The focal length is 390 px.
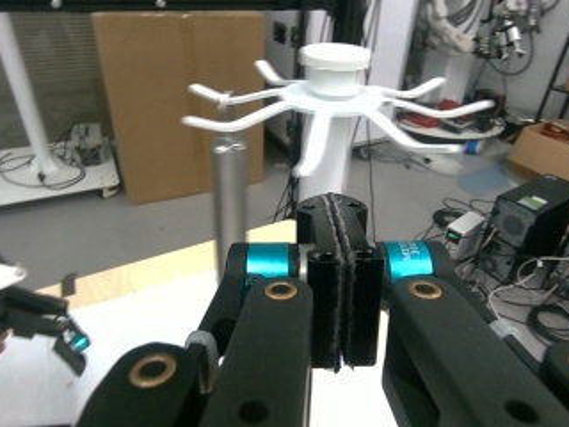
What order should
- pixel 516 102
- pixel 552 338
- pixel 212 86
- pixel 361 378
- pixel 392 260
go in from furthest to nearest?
pixel 516 102
pixel 212 86
pixel 552 338
pixel 361 378
pixel 392 260

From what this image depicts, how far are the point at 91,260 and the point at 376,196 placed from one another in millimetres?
1484

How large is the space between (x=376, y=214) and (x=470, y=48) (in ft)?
4.494

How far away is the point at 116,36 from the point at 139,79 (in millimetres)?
188

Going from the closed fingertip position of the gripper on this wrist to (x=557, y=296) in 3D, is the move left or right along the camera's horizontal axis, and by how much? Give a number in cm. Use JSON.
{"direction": "right", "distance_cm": 109.6}

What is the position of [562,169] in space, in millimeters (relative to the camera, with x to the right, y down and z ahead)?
(1610, -253, 2203)

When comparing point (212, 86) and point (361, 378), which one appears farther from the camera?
point (212, 86)

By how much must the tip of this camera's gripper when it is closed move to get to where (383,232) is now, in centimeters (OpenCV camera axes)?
(48.3, 8.7, 181.8)

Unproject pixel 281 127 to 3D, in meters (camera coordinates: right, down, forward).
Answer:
(-0.016, -0.542, 2.431)

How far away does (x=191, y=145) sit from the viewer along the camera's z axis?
195.4cm

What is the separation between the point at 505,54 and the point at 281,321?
10.216ft

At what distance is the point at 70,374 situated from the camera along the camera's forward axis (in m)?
0.500

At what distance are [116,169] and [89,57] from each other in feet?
2.155

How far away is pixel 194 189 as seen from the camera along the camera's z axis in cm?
208.8

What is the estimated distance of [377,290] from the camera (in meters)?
0.083

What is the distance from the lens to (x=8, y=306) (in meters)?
0.345

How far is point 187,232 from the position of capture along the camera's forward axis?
1.823 m

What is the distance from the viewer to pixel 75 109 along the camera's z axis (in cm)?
229.0

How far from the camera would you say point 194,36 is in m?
1.697

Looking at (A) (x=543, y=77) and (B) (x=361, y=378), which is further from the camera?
(A) (x=543, y=77)

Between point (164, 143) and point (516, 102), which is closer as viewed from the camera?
point (164, 143)

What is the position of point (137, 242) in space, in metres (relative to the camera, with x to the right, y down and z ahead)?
(-0.659, 0.132, 1.743)

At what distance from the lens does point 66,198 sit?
201.9 cm

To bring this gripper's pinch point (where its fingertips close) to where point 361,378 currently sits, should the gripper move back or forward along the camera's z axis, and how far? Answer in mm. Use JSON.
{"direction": "forward", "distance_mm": 395}

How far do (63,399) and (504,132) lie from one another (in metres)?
3.246

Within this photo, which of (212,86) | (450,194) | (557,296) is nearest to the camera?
(557,296)

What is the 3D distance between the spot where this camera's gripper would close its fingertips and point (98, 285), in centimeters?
63.9
